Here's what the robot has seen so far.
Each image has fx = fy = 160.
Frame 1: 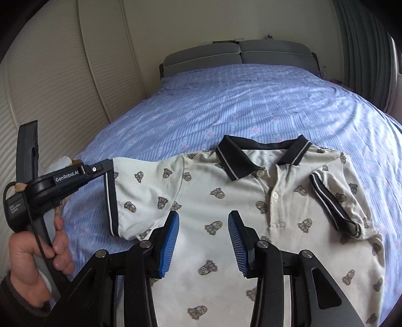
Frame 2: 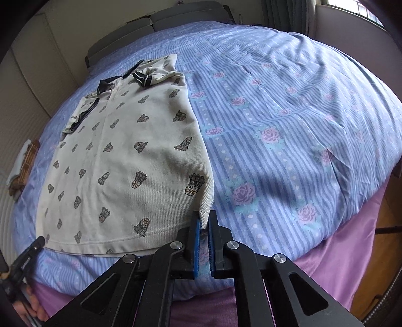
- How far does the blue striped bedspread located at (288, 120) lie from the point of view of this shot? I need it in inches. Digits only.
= 6.0
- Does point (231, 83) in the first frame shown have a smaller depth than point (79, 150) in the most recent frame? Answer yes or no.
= no
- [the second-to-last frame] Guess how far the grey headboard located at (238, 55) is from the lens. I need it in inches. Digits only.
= 50.3
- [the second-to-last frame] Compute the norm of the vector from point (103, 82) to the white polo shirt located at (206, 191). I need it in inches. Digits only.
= 67.1
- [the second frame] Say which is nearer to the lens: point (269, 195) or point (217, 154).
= point (269, 195)
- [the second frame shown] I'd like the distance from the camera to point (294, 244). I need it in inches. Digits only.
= 4.0
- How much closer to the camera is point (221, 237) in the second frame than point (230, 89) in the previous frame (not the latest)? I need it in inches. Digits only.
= 22.2
